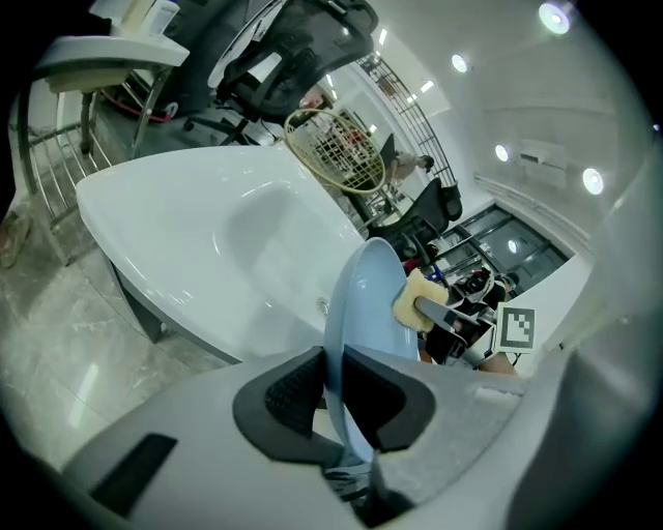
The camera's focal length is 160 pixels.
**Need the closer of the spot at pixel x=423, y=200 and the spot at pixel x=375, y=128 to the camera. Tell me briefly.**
The spot at pixel x=423, y=200 is closer.

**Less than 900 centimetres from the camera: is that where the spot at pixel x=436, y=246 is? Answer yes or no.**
Yes

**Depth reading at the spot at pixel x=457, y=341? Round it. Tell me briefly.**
Estimated at 19 centimetres.

